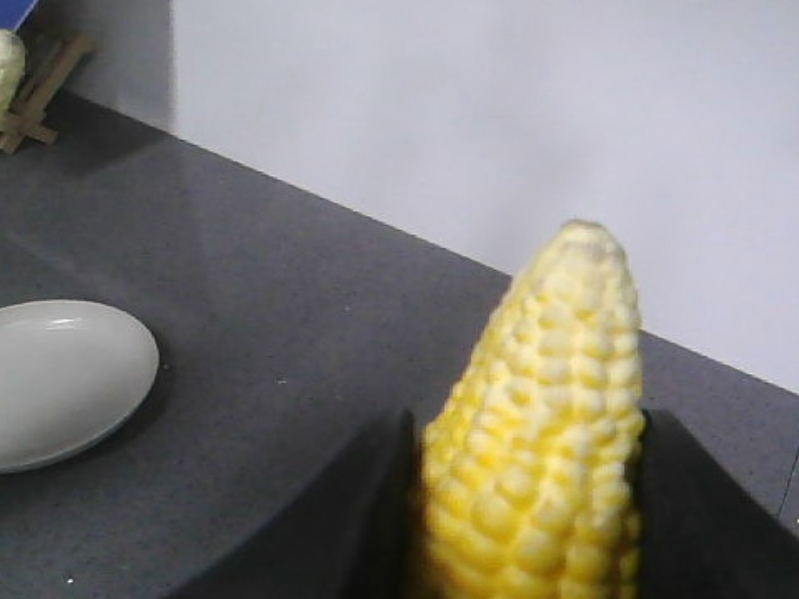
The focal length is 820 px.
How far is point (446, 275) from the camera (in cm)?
92.4
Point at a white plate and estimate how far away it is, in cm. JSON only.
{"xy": [77, 361], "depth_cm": 73.0}
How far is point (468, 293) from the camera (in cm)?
90.2
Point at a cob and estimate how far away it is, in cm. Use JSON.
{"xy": [520, 598], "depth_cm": 10.1}
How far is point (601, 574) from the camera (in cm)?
10.6
